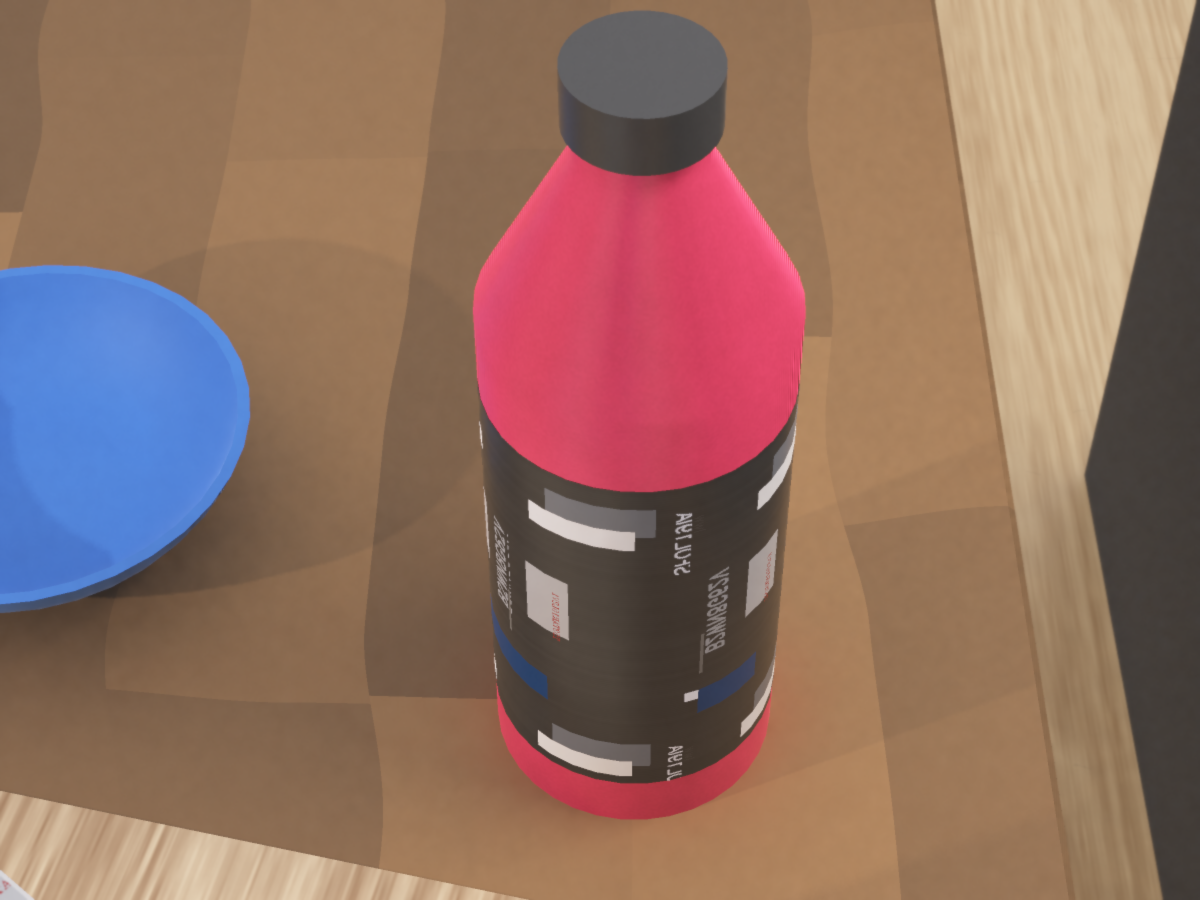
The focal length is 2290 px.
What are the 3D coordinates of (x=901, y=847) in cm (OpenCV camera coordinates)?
(6.8, 9.0, 52.1)

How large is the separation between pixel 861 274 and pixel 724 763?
178mm

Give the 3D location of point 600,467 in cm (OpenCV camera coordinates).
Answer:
(0.0, 0.3, 43.5)

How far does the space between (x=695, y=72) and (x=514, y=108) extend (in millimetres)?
298

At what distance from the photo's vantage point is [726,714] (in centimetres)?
50.6

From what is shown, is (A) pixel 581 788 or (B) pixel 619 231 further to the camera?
(A) pixel 581 788

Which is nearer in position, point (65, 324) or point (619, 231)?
point (619, 231)

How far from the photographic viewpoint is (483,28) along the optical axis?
0.719 m

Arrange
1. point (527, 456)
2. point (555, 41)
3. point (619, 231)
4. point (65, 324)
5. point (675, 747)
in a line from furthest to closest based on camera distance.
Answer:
1. point (555, 41)
2. point (65, 324)
3. point (675, 747)
4. point (527, 456)
5. point (619, 231)

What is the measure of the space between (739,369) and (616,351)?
2.4 cm

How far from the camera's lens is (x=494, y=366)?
436 millimetres

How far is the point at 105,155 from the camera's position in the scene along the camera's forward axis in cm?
67.9

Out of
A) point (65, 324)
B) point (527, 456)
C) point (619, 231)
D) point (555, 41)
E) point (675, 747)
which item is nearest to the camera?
point (619, 231)

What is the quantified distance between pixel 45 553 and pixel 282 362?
8.7 cm

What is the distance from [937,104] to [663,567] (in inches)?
11.16

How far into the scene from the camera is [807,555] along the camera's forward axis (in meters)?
0.577

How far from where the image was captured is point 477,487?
59.3 centimetres

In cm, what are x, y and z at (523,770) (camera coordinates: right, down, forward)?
(-1.8, 7.5, 53.4)

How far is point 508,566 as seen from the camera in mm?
479

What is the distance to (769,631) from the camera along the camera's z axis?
19.78 inches

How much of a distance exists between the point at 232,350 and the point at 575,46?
0.207 meters

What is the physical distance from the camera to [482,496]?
0.591 meters

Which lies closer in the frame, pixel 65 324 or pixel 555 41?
pixel 65 324
